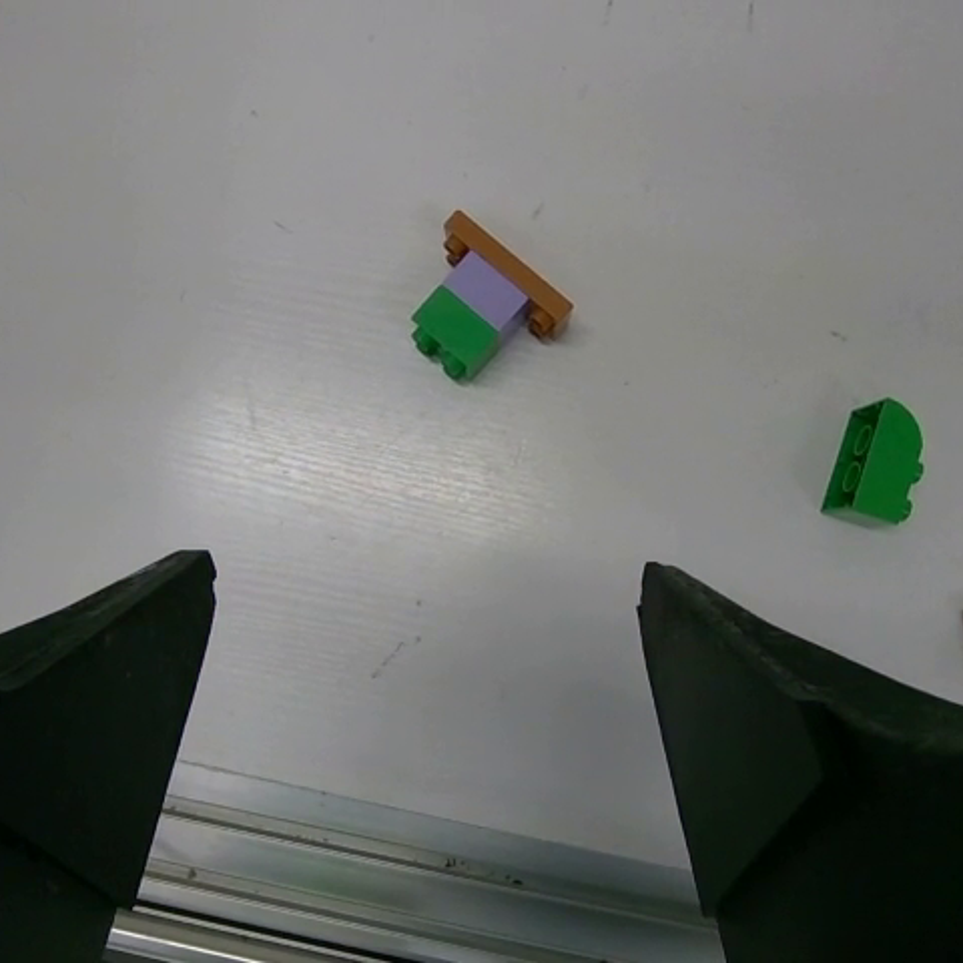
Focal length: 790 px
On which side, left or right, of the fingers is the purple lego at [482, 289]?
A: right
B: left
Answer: A
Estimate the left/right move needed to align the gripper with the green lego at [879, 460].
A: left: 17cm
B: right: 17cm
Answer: B
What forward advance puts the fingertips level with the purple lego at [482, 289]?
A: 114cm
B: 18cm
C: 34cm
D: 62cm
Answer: B
